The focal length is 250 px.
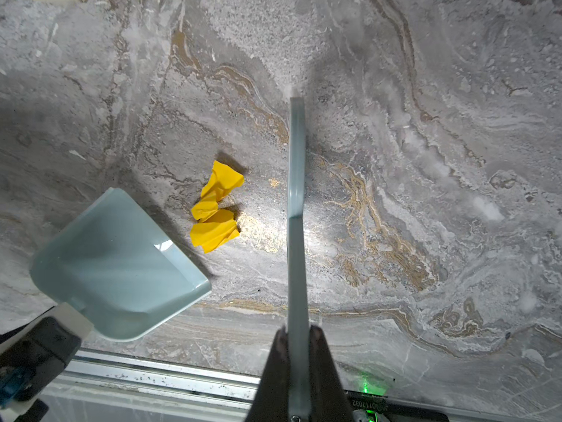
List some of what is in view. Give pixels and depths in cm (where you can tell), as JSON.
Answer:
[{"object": "pale blue dustpan", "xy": [115, 262], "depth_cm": 28.3}, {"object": "pale blue brush", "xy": [296, 215]}]

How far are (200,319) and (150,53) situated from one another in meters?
0.257

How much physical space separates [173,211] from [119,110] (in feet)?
0.309

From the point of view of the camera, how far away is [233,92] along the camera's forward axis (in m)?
0.207

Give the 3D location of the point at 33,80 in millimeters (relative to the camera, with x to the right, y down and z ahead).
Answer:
(-213, -107, 227)

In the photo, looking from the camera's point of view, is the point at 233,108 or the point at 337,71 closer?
the point at 337,71

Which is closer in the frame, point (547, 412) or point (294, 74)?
point (294, 74)

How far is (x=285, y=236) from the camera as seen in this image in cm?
25.0

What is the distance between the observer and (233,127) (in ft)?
0.714

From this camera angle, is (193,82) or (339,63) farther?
(193,82)

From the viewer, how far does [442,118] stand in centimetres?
19.1

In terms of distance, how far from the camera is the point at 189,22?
0.193 metres

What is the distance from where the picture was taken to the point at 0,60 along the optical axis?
0.225 metres

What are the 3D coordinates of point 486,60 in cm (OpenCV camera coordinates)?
(15.3, -10.5, 17.3)

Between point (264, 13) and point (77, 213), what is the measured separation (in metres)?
0.258

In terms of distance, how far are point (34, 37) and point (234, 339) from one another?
32.7 centimetres

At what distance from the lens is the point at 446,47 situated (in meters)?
0.173

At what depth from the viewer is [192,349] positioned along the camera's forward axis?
1.062ft
